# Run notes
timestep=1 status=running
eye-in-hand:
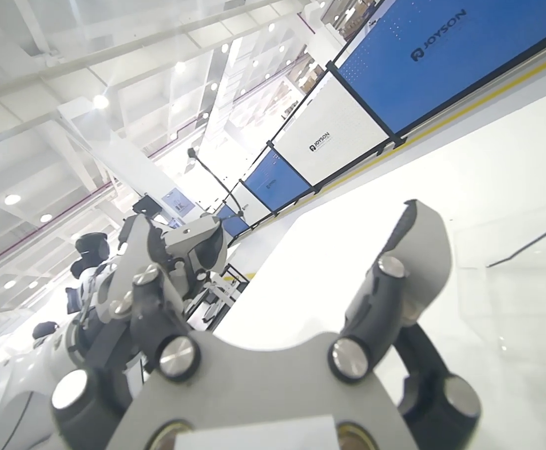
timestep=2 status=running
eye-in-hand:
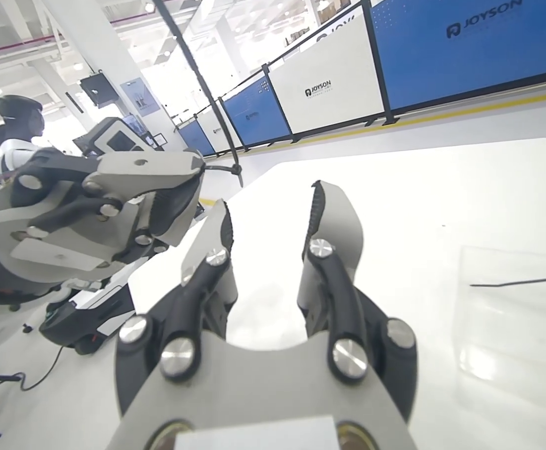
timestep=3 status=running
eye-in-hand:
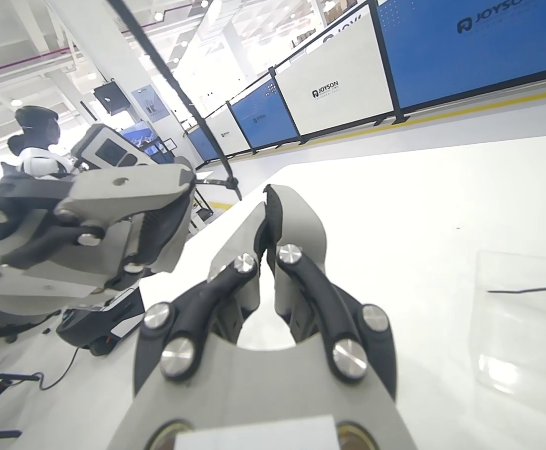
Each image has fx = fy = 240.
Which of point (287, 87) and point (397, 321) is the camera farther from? point (287, 87)
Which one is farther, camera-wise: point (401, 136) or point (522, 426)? point (401, 136)
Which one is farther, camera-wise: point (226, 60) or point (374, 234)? point (226, 60)
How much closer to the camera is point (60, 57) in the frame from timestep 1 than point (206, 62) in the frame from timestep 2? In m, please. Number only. 1.61
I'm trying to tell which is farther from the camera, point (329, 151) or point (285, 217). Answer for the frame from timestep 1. point (285, 217)
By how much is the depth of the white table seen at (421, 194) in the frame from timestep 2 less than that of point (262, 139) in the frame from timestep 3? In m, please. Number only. 3.17
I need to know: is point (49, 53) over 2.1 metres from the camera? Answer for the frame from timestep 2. yes
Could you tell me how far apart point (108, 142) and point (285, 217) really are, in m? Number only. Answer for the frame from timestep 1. 4.50
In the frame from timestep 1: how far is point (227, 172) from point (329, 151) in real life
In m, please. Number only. 5.18
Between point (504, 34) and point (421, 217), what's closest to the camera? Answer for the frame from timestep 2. point (421, 217)
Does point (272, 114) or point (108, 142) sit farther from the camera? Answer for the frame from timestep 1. point (272, 114)
